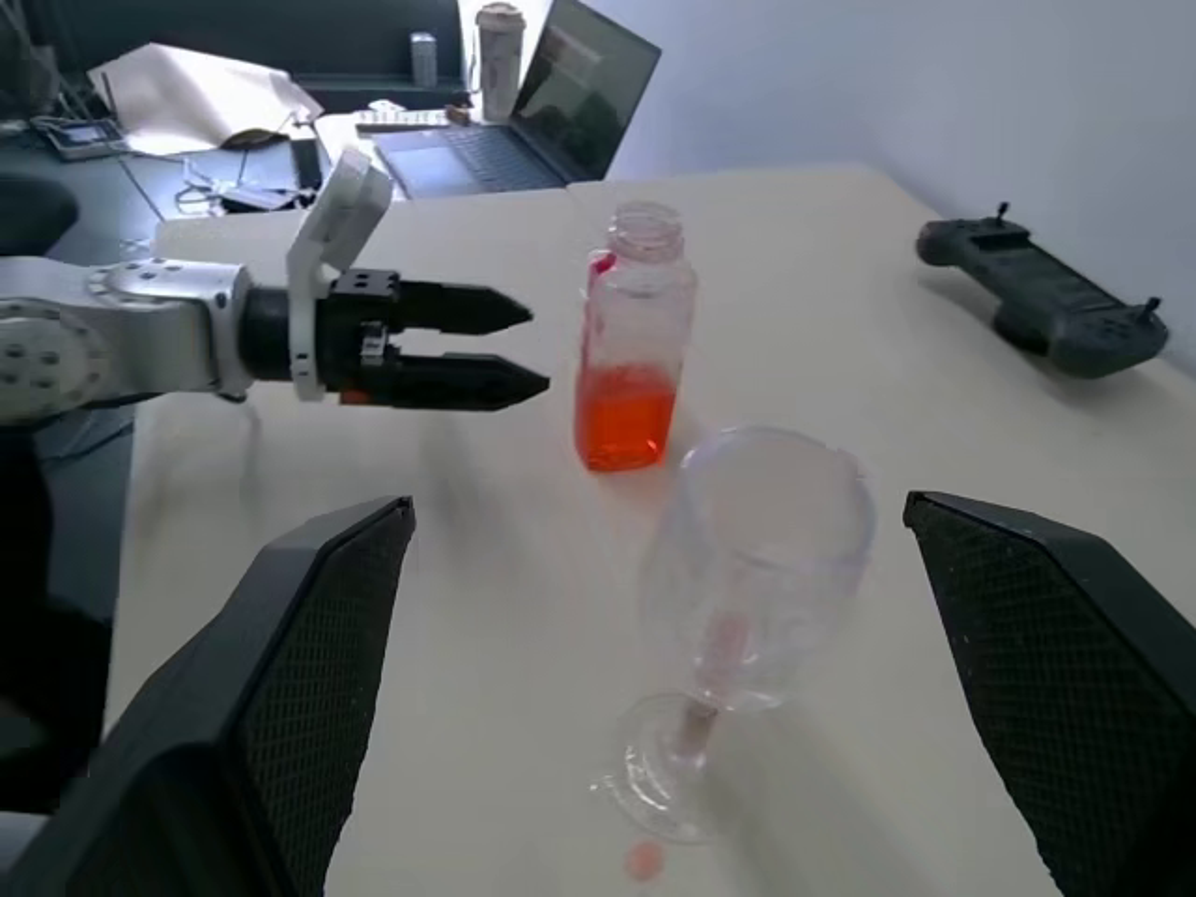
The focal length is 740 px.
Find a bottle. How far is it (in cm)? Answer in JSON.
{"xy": [641, 298], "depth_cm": 37.6}
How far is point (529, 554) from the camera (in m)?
0.406
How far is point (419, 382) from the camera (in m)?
0.353
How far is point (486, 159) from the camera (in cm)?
116.7
